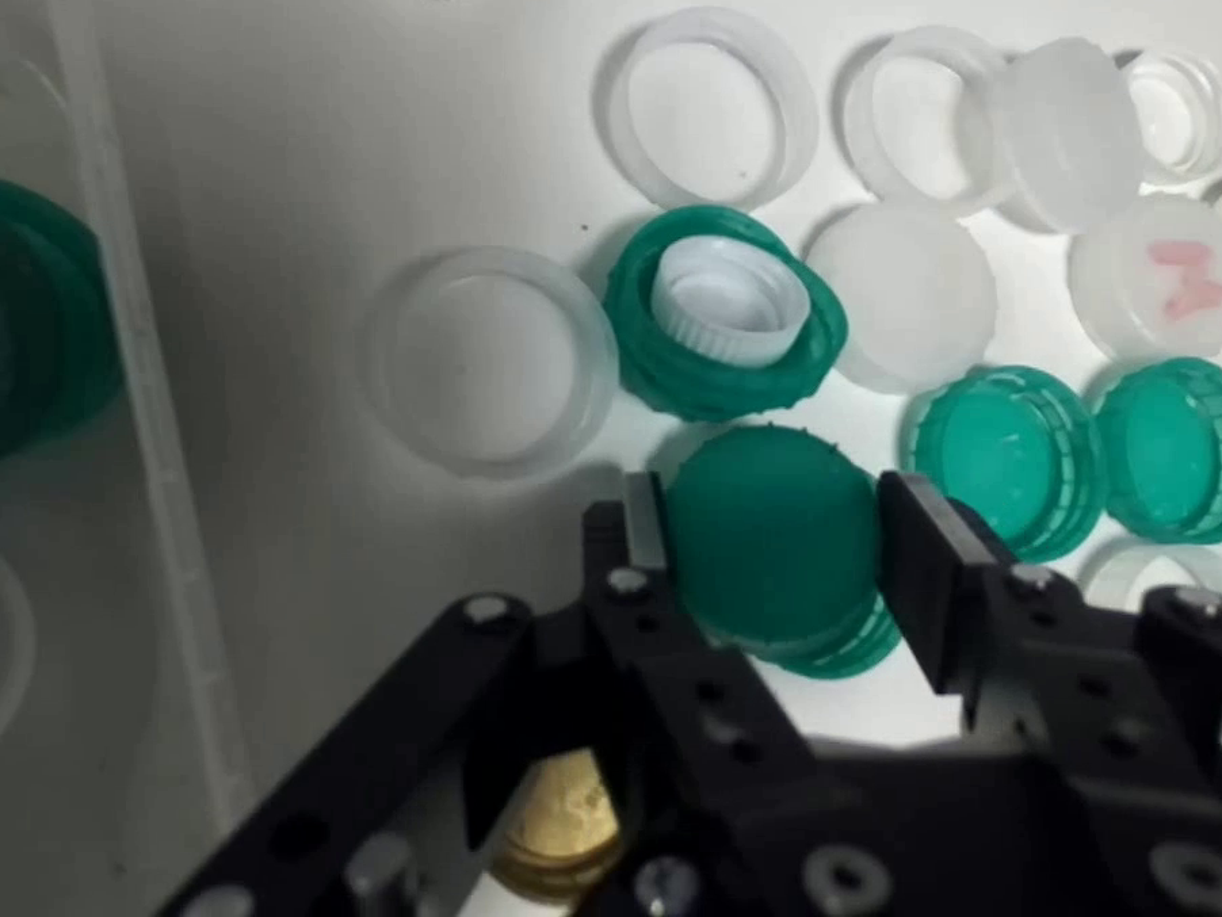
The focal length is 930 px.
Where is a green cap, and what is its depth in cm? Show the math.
Location: (1000, 444)
Edges: (943, 390), (1097, 517)
Apparent span = √((1097 - 943)² + (517 - 390)²) = 200 px
Real span ≈ 4.1 cm
Distance from the camera = focal length × real span / apparent span = 930 × 4.1 / 200 = 19.1 cm
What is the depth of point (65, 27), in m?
0.154
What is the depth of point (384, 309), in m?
0.162
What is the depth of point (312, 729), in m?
0.150
